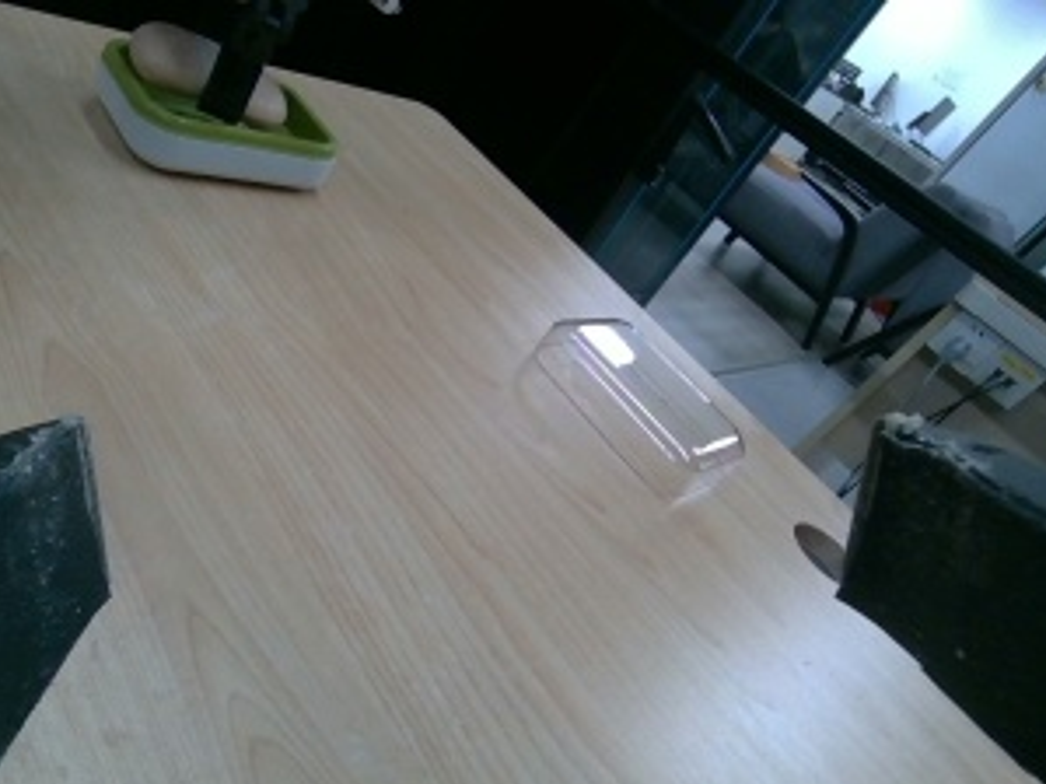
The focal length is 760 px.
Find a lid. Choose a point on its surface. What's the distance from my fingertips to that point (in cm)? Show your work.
Where the fingertips would meet: pixel (492, 463), depth ≈ 11.2 cm
Lid: pixel (638, 411), depth ≈ 44.2 cm
Ahead = object depth - fingertip depth = 44.2 - 11.2 = 33.0 cm
Right of the fingertips ≈ 11.1 cm
Down from the fingertips ≈ -1.1 cm
Straight-line distance = √(ahead² + right² + down²) = √(33.0² + 11.1² + (-1.1)²) = 34.8 cm
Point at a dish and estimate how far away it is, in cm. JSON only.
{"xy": [218, 124], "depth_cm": 42.9}
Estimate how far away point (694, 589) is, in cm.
37.1
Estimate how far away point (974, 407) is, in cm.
158.2
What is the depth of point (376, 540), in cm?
30.0
